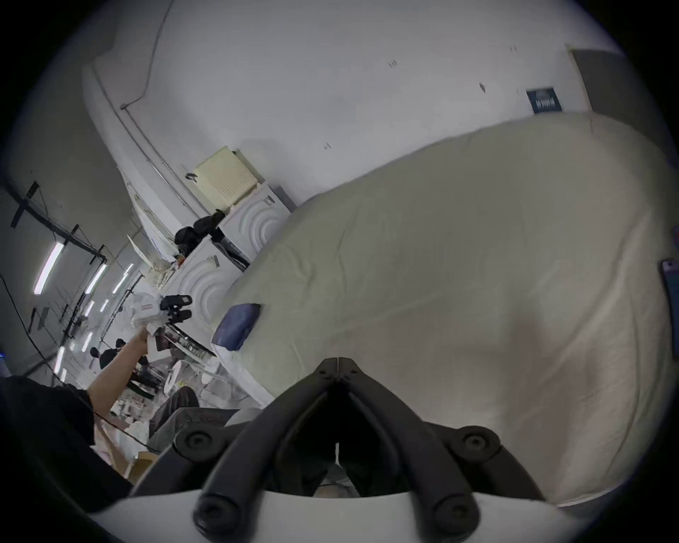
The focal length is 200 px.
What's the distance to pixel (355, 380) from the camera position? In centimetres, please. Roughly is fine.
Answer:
8 cm or so.
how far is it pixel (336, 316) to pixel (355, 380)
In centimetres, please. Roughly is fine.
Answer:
It's about 31 cm.
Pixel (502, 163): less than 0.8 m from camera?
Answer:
Yes
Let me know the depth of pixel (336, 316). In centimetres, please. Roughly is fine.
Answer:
It's about 39 cm away.
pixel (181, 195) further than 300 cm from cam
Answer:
No
